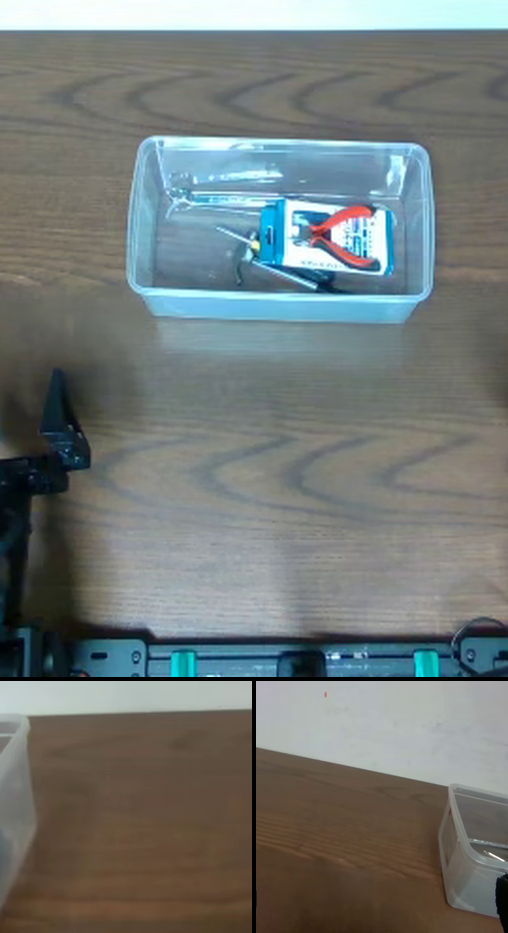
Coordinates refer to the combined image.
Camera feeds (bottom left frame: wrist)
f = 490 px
What's the z-distance of the spot at pixel (23, 686) from the camera? Round it. Answer: 24 inches
Which would the camera see as farther away: the container at (5, 835) or the spot at pixel (175, 807)? Answer: the spot at pixel (175, 807)
Which is nearer to the camera, would you say: the spot at pixel (23, 747) or the spot at pixel (184, 763)? Answer: the spot at pixel (23, 747)
Let me know the depth of the spot at pixel (243, 689). Round it. Answer: 23 inches
Which has the larger distance to the camera, the spot at pixel (158, 862) or the spot at pixel (126, 747)? Answer: the spot at pixel (126, 747)
